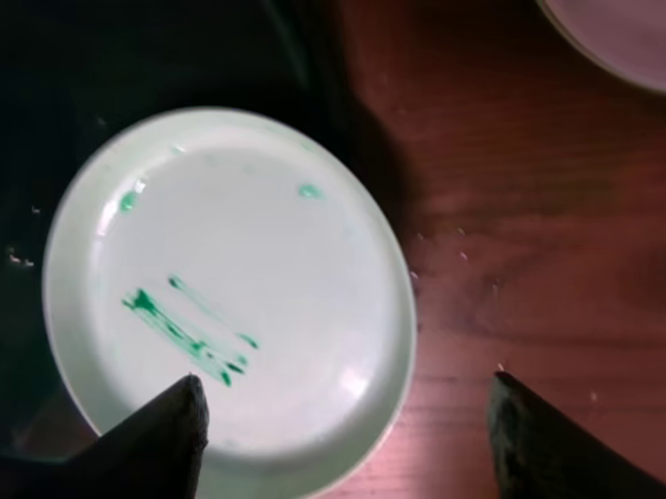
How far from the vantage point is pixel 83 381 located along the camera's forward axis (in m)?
0.23

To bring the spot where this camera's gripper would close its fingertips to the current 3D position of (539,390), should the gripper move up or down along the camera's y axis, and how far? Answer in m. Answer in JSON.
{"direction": "down", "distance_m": 0.040}

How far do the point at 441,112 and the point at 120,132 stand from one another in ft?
0.52

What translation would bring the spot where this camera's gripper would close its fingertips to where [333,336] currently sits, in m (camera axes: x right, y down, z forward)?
(-0.001, 0.006, 0.117)

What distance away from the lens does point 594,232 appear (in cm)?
21.8

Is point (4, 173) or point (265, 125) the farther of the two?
point (4, 173)

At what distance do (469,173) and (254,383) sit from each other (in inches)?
5.81

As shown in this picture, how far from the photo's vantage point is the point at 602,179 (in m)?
0.21

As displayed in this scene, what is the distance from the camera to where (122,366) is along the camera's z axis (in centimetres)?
23.8

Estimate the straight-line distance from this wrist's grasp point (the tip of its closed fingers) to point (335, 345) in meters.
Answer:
0.12

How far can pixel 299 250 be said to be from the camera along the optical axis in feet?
0.69

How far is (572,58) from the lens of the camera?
0.664 feet

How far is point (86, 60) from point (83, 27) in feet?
0.05

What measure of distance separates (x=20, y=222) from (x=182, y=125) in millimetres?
118

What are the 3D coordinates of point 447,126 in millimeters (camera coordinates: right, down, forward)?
(55, -59, 214)

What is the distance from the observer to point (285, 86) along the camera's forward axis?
216mm

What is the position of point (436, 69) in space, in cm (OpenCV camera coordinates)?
(4.8, -8.4, 20.9)

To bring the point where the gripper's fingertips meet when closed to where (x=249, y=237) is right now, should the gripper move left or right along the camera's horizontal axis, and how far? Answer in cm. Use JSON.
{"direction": "left", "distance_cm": 4.1}

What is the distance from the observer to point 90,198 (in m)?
0.22

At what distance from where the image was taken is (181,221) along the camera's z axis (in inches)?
8.65

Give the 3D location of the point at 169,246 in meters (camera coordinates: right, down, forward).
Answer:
(-0.080, -0.002, 0.223)

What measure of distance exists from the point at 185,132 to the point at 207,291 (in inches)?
3.01
